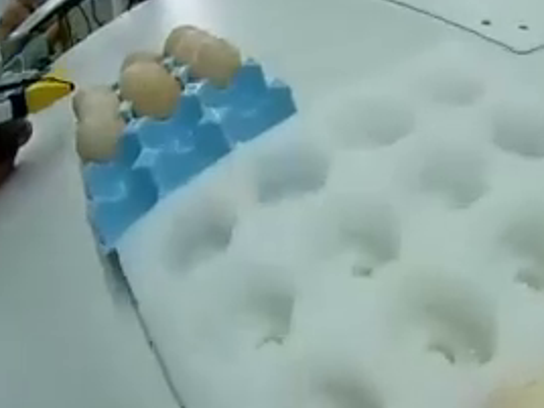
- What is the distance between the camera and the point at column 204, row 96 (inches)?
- About 11.4 inches.
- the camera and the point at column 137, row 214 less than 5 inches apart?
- No
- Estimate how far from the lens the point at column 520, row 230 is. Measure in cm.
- It's roughly 14.6 centimeters from the lens.
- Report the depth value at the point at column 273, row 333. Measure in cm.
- It's about 15.4 centimeters away.
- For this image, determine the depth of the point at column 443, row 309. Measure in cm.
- Close to 13.5 centimeters.
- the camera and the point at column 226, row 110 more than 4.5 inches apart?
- Yes
